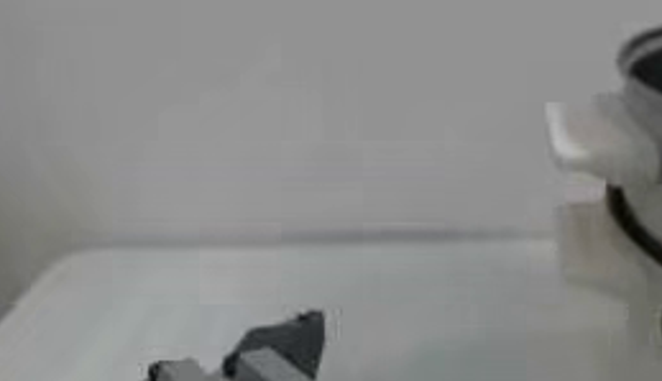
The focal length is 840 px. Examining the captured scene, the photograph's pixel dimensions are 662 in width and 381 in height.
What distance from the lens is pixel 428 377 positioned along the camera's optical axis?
0.538 metres

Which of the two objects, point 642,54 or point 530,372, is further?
point 530,372

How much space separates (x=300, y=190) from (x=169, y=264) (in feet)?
0.396

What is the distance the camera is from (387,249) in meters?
0.708

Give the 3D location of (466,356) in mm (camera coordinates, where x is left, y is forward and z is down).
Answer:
(-91, 555, 109)

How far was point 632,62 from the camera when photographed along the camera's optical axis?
397 mm

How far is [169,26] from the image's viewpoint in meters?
0.688

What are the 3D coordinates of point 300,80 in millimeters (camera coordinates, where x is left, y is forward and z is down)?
(23, 691, -90)

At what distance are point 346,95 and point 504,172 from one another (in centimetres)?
14.7

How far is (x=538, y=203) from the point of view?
70.2 cm

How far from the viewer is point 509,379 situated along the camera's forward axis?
0.526m

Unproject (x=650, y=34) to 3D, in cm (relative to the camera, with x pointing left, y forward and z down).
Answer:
(-17.3, 43.1, -8.4)

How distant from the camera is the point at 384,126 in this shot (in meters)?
0.695

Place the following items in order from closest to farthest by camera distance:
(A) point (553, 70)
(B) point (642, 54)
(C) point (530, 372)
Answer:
(B) point (642, 54) → (C) point (530, 372) → (A) point (553, 70)

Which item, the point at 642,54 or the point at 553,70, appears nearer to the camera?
the point at 642,54

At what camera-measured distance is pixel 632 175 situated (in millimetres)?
347

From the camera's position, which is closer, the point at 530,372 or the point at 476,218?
the point at 530,372

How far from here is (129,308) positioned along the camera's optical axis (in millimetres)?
655

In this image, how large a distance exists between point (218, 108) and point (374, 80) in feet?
0.430

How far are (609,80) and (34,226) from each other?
506 mm

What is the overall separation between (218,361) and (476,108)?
281mm

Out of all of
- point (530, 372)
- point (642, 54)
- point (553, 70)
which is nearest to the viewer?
point (642, 54)

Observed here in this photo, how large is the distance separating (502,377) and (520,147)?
0.224 meters
